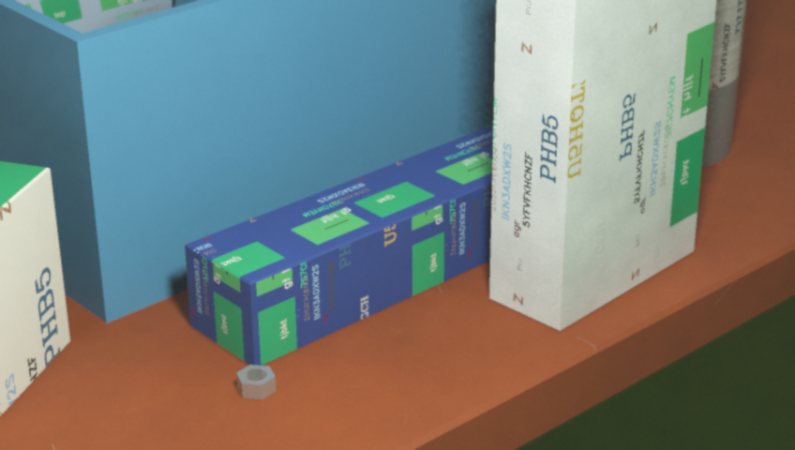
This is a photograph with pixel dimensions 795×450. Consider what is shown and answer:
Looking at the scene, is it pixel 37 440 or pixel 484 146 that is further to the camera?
pixel 484 146

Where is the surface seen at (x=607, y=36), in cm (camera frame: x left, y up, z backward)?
(-7.8, 7.0, -59.3)

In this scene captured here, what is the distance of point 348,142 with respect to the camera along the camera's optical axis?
70.1 centimetres

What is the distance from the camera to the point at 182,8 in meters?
0.619

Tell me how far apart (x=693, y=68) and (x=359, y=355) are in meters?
0.176

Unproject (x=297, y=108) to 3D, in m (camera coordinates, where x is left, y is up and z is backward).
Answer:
(0.042, 0.049, -0.674)

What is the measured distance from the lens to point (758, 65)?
0.883 meters

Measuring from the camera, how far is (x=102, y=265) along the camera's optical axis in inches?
24.89

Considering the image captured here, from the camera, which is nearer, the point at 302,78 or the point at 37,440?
the point at 37,440

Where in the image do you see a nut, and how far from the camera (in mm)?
[256, 382], 593 mm

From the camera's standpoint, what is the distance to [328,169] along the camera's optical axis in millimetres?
698

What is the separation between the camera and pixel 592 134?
0.607 metres

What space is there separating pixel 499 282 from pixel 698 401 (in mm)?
827

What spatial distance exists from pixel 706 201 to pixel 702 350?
69.6 cm

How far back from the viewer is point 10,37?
0.627m

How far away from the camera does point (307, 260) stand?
0.611 m

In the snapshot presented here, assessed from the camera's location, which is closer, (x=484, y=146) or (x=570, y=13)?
(x=570, y=13)

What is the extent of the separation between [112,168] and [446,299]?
0.145 m
